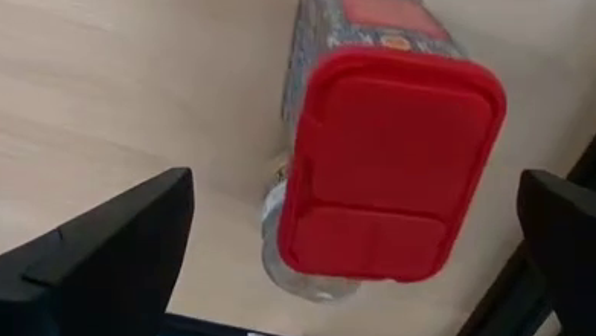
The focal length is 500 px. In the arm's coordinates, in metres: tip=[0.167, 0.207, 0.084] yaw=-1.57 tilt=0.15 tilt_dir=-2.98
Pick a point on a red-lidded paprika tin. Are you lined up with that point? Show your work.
Red-lidded paprika tin: pixel (387, 161)
Spot straight below the gripper: (351, 162)
Offset right in the image ~ 0.009 m
Offset up in the image ~ 0.000 m
Image right, in the arm's axes = (cos(yaw), sin(yaw)) = (cos(-1.57), sin(-1.57)) = (0.001, -1.000)
Image up, in the arm's axes = (-sin(yaw), cos(yaw)) = (1.000, 0.001)
Move = offset right * image right + offset up * image up = 0.009 * (0.001, -1.000) + 0.000 * (1.000, 0.001) = (0.000, -0.009) m
New position = tip + move = (0.167, 0.207) + (0.000, -0.009) = (0.167, 0.198) m
Distance to move = sqrt(0.000**2 + (-0.009)**2) = 0.009 m
Lined up (within 0.02 m)? 0.009 < 0.02, so yes
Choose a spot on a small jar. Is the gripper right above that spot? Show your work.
Small jar: pixel (282, 245)
Spot straight below the gripper: (351, 162)
Offset right in the image ~ -0.016 m
Offset up in the image ~ -0.026 m
Image right, in the arm's axes = (cos(yaw), sin(yaw)) = (cos(-1.57), sin(-1.57)) = (0.001, -1.000)
Image up, in the arm's axes = (-sin(yaw), cos(yaw)) = (1.000, 0.001)
Move = offset right * image right + offset up * image up = -0.016 * (0.001, -1.000) + (-0.026) * (1.000, 0.001) = (-0.026, 0.016) m
New position = tip + move = (0.167, 0.207) + (-0.026, 0.016) = (0.141, 0.223) m
Distance to move = sqrt((-0.026)**2 + 0.016**2) = 0.031 m
Lined up (within 0.02 m)? 0.031 >= 0.02, so no
